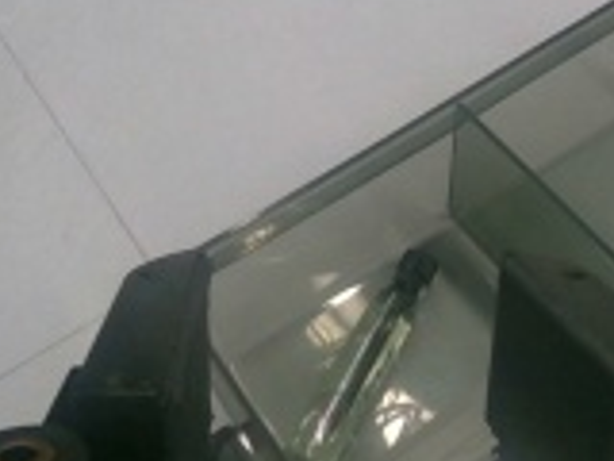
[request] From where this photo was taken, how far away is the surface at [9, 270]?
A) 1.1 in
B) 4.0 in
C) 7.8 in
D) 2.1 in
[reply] C
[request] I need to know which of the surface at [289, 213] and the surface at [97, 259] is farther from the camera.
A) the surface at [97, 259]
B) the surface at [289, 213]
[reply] A
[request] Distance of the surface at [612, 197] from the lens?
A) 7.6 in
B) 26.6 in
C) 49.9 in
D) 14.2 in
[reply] A
